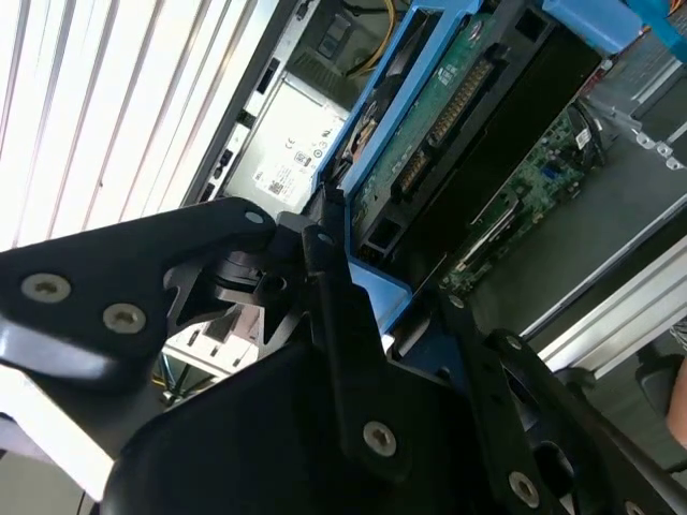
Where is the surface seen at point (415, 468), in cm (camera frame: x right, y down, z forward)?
(1.2, 3.5, 6.9)

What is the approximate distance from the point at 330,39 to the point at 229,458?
44.5 cm

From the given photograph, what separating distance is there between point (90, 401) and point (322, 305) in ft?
0.14

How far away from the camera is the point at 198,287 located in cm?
10.1

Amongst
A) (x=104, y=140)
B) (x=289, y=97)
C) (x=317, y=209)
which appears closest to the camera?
(x=317, y=209)

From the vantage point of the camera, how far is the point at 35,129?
0.51 m

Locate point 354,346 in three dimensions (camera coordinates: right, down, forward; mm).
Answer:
(2, 17, 80)

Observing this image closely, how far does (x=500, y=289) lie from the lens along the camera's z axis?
51.0cm

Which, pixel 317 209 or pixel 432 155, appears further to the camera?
pixel 317 209

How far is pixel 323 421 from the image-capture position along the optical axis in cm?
6.8

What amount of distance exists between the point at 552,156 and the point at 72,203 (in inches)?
23.34

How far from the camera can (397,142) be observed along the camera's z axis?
0.14 meters

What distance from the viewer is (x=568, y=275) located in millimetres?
405

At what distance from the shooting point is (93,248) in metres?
0.08

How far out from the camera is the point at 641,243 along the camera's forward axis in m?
0.35

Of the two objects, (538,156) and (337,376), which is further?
(538,156)

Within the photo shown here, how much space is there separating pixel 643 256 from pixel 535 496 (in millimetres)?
364

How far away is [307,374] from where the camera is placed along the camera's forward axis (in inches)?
3.07

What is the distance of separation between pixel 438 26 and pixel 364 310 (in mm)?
103

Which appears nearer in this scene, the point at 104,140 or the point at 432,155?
the point at 432,155

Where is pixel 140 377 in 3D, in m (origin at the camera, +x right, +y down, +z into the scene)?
(-0.031, 0.019, 0.066)

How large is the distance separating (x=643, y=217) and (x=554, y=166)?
0.434 ft

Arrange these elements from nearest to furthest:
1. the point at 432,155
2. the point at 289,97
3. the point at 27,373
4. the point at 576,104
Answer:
the point at 27,373
the point at 432,155
the point at 289,97
the point at 576,104
